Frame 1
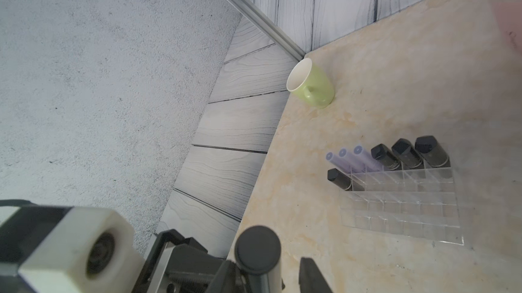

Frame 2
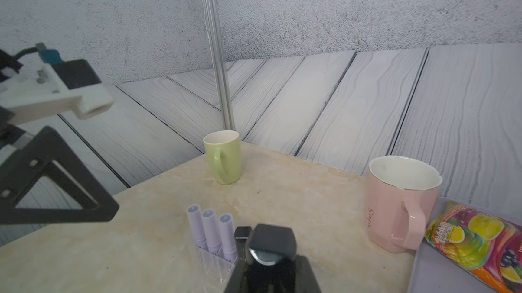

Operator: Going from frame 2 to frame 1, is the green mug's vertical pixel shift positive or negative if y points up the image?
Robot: Positive.
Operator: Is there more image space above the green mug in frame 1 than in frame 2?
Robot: No.
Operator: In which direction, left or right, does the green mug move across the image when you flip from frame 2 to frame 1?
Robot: Right.
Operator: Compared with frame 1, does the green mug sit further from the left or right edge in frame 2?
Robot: Right.
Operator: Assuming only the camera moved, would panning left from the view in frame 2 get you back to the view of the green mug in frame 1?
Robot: Yes.
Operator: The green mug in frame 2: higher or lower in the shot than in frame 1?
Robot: Lower.
